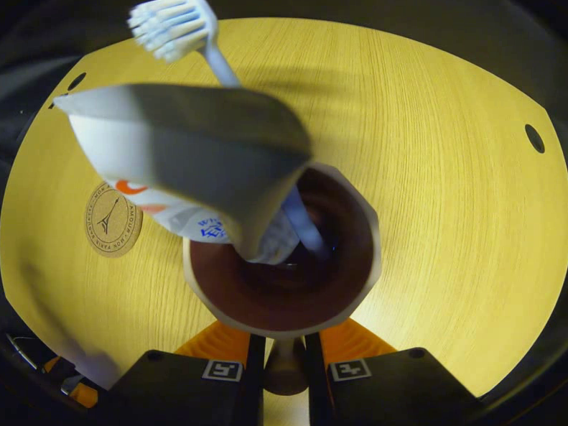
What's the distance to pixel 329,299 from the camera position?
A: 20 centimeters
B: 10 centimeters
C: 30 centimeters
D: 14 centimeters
B: 10 centimeters
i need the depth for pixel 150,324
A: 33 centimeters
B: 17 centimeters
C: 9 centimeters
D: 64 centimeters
B: 17 centimeters
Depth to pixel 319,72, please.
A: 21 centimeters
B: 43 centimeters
A: 21 centimeters
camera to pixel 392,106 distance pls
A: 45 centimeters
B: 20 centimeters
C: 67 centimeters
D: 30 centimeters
B: 20 centimeters
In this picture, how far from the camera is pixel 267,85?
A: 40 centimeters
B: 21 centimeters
B: 21 centimeters
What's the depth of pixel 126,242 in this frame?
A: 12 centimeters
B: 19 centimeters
B: 19 centimeters
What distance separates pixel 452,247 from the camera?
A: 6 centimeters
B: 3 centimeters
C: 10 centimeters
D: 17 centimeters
D: 17 centimeters
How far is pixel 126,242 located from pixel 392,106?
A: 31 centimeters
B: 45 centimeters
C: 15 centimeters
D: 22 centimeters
A: 31 centimeters
